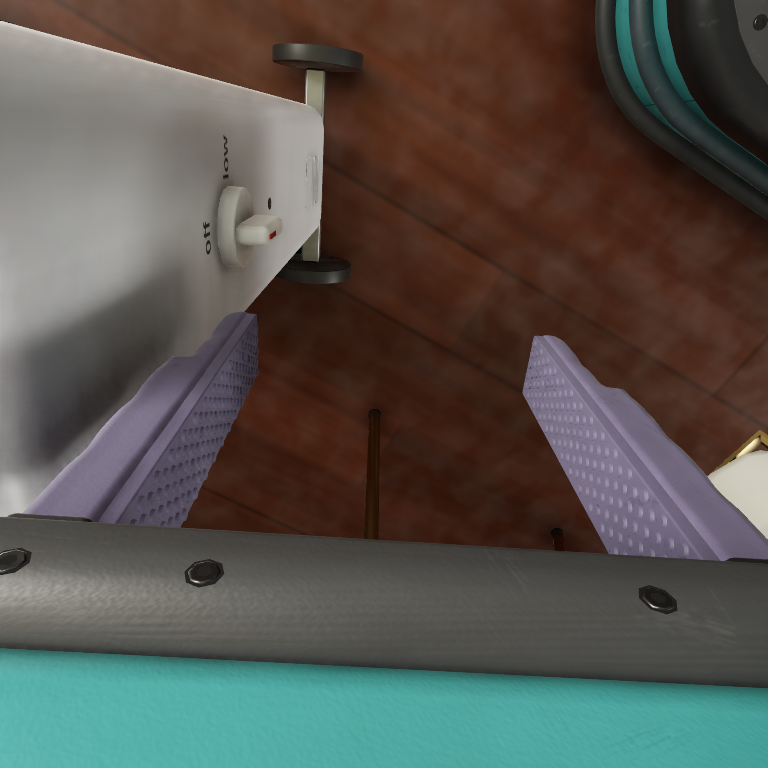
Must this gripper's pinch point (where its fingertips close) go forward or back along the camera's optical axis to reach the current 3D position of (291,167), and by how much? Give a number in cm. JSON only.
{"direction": "forward", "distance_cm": 19.2}

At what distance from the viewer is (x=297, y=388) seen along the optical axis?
29.74 inches

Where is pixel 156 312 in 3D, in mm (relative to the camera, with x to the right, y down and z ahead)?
(-76, -24, 187)

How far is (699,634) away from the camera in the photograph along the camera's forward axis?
68mm

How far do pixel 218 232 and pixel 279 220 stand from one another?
0.114 ft

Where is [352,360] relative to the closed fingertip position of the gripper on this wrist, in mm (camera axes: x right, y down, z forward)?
(-45, -20, 528)

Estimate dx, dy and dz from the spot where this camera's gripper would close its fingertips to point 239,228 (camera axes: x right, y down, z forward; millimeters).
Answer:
(-66, -56, 33)

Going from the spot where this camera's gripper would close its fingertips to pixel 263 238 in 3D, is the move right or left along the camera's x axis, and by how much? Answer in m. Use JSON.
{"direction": "left", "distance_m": 0.056}

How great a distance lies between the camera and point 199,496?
0.834m

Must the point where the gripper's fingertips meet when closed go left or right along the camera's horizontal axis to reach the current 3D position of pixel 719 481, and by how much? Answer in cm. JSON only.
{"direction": "right", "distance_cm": 12.5}

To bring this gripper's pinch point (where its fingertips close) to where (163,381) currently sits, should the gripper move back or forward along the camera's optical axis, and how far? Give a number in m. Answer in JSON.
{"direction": "back", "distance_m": 0.065}

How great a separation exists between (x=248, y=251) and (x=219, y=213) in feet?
0.097

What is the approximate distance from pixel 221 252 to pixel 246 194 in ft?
0.100

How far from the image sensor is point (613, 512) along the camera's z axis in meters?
0.131

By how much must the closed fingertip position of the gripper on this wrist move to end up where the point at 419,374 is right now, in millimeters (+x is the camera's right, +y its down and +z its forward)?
(43, -2, 534)

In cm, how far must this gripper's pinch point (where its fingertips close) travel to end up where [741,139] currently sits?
34.8

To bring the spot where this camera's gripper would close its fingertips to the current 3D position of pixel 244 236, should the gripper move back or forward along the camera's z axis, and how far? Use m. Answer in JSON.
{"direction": "forward", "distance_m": 0.034}

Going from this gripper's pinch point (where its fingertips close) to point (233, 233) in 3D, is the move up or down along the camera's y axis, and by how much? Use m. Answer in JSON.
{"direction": "up", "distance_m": 0.054}

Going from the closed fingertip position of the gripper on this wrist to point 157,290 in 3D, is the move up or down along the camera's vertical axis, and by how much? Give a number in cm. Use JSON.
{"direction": "up", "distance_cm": 2.0}

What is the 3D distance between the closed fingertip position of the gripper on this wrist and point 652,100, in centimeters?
38.4
